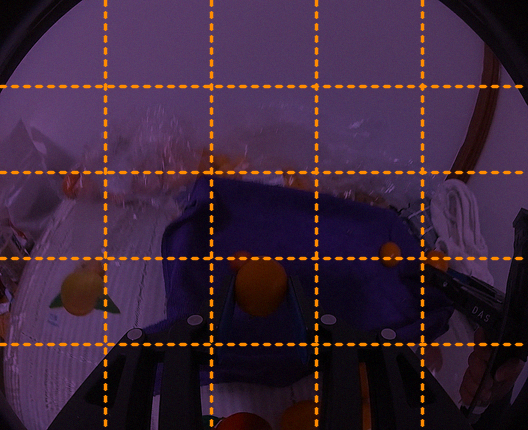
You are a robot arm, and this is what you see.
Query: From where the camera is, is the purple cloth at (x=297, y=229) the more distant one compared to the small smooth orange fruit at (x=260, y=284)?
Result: yes
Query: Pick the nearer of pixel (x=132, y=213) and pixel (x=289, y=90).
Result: pixel (x=132, y=213)
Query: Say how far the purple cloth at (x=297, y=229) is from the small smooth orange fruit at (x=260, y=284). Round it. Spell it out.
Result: seventeen centimetres
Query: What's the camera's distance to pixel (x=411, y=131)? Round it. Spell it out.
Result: thirty-three centimetres
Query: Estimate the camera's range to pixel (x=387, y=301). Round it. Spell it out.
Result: twenty centimetres
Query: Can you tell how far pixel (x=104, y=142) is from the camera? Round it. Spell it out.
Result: eighteen centimetres
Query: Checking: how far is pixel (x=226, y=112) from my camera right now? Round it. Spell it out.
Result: twenty-eight centimetres
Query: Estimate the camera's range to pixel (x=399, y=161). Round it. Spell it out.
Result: thirty-four centimetres
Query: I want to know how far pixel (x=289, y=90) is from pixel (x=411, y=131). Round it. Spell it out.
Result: thirty-one centimetres
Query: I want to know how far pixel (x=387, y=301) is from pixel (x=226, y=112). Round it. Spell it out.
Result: thirty-five centimetres
